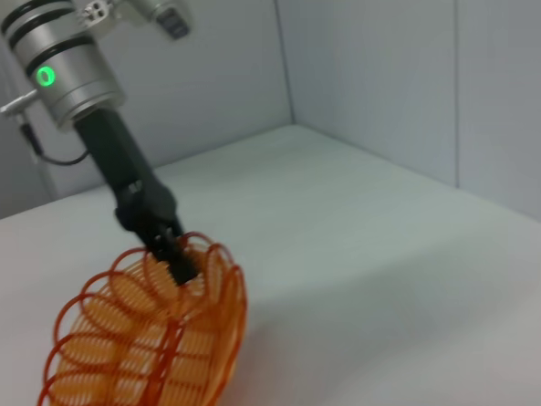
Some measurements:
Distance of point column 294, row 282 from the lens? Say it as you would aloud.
Five hundred twenty-four millimetres.

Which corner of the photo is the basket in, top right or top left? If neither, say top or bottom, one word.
Bottom

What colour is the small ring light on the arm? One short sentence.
The ring light is green.

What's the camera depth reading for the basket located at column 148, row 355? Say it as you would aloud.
Four hundred twenty-one millimetres.

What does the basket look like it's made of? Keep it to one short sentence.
It looks like woven plastic or wicker.

